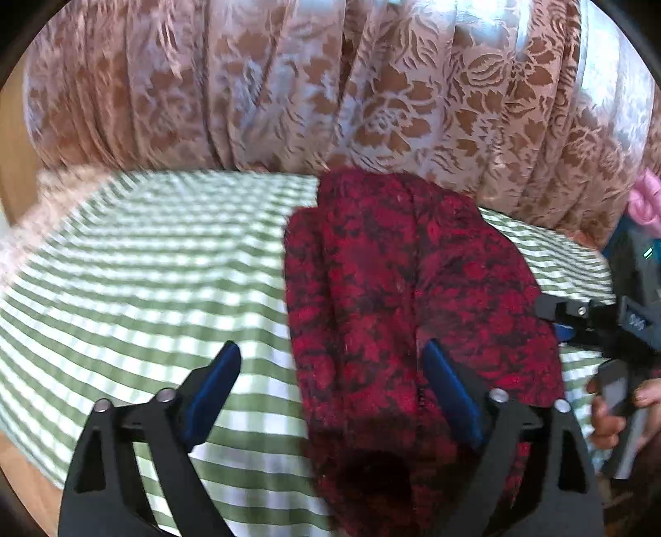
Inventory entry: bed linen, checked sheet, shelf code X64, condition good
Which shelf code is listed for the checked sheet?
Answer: Shelf code X64
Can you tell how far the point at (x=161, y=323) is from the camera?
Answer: 205 millimeters.
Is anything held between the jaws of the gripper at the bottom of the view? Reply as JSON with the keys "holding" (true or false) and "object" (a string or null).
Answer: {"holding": false, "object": null}
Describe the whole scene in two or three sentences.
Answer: A folded dark fabric item lies on a checked sheet, with shiny floral material hanging behind it. Black gripper jaws with blue pads reach in from the bottom, and a hand holding another black device is visible at the right.
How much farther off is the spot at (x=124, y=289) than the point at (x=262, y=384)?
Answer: 48 millimeters.
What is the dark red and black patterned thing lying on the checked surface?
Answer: It is a folded piece of fabric, possibly a garment or blanket.
